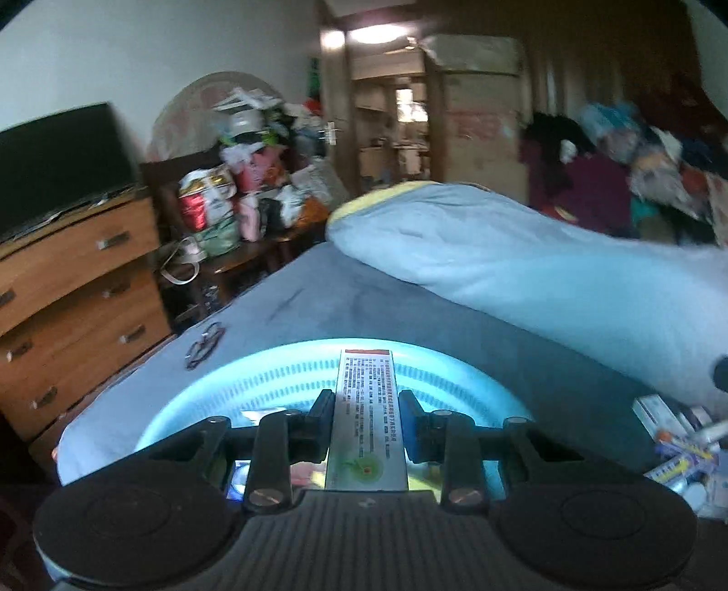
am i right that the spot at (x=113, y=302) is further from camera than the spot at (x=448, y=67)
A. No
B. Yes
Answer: A
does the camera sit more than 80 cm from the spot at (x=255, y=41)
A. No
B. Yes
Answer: B
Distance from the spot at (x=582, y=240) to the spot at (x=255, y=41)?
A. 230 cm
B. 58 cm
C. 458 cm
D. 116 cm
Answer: A
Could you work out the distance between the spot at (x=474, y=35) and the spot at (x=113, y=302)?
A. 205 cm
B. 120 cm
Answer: A
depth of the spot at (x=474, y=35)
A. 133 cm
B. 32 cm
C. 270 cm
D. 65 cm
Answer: A
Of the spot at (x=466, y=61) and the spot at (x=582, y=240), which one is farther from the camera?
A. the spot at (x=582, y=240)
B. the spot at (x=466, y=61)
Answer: B
